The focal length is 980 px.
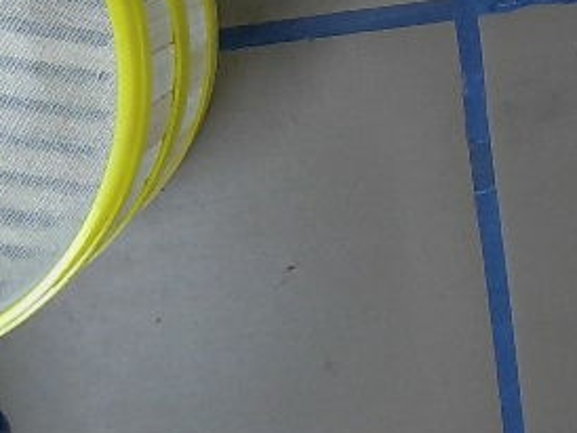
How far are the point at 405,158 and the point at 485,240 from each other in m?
0.053

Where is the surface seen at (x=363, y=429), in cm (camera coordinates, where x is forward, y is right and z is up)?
(48.3, 3.6, -10.2)

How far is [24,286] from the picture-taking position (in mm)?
375

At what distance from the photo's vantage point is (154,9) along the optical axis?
33.6 centimetres

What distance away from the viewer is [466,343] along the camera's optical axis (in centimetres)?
46.2

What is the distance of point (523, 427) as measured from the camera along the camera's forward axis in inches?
18.58

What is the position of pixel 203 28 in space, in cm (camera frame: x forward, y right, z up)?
(40.5, -3.5, 7.7)

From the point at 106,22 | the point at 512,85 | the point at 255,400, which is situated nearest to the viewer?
the point at 106,22

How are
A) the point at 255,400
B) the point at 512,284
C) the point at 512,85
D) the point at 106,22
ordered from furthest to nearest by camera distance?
the point at 255,400, the point at 512,284, the point at 512,85, the point at 106,22

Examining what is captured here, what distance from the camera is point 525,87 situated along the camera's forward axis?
420 mm

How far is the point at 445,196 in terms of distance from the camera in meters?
0.441

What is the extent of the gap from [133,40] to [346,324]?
20.2cm

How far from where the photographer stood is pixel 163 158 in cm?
37.3

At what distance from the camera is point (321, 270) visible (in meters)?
0.460

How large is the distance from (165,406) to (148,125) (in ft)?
0.664

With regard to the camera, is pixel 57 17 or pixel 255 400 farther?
pixel 255 400

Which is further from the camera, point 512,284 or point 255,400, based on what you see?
point 255,400

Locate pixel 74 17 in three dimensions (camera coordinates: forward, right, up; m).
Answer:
(0.347, -0.074, 0.069)

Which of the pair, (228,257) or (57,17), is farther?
(228,257)

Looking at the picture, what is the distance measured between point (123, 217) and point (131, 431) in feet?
0.556

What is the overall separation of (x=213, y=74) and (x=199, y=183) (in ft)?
0.173

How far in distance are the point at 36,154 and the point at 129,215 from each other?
39 millimetres

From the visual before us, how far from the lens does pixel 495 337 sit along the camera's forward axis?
45.9 cm
